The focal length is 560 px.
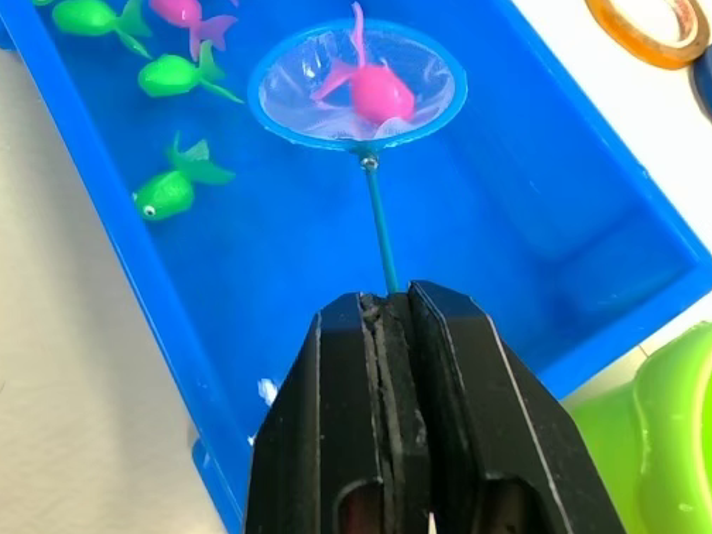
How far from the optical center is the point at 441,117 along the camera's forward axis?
0.621ft

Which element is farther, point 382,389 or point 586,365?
point 586,365

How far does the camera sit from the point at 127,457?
20.2 cm

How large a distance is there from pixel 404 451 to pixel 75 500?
0.180 m

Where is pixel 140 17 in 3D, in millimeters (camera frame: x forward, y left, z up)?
(248, 97, 112)

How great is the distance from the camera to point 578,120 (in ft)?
0.822

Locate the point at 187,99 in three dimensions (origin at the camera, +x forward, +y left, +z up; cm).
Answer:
(24.4, 7.5, 7.4)

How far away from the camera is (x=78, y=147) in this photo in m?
0.170

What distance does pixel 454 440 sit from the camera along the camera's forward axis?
61 mm

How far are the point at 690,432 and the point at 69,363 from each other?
0.690 ft

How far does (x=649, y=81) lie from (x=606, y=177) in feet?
0.711

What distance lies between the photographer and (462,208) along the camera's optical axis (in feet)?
0.903

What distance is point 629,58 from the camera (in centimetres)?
41.7

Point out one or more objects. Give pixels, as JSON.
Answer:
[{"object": "net", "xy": [359, 86]}]

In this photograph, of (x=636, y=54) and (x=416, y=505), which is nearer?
(x=416, y=505)

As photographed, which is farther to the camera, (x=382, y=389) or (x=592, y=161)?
(x=592, y=161)

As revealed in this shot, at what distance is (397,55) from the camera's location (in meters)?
0.205

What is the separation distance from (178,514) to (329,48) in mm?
181
